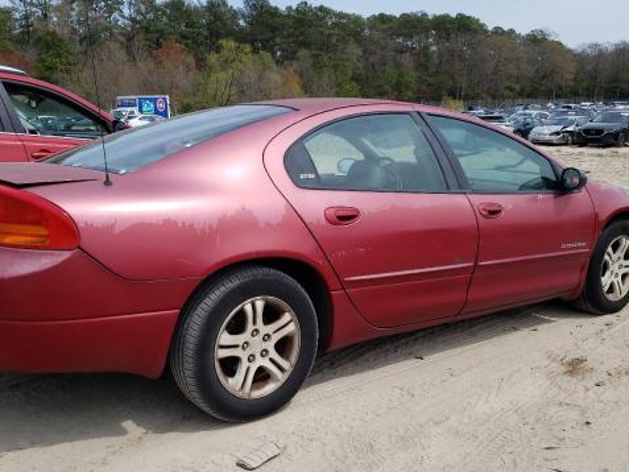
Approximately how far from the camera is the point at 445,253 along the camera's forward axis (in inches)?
148

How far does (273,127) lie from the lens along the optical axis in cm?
339

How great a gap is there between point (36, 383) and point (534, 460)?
2.37 meters

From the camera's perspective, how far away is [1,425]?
3068 mm

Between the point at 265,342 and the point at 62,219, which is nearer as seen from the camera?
the point at 62,219

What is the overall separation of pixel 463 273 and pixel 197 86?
48514 mm

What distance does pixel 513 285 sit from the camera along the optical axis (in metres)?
4.20

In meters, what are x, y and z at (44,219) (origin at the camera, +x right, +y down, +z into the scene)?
(-1.02, -0.06, 2.64)

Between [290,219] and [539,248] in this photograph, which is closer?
[290,219]

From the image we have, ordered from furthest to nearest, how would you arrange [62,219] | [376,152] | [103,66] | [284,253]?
[103,66], [376,152], [284,253], [62,219]

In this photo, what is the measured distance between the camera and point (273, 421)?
320 cm

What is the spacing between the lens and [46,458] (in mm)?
2816

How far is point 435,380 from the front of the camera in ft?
12.2

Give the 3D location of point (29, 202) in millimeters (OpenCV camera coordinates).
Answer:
(-1081, -128, 2650)

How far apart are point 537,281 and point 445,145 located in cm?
105

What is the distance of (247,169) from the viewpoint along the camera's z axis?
315 cm

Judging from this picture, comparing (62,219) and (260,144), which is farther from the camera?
(260,144)

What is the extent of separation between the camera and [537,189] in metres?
4.39

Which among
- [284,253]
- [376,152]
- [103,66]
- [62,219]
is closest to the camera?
[62,219]

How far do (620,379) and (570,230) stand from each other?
1.02 metres

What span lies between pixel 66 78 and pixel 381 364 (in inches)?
1934

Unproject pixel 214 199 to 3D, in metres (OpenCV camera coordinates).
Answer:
(-0.42, -0.15, 2.98)

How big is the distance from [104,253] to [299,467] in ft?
3.74
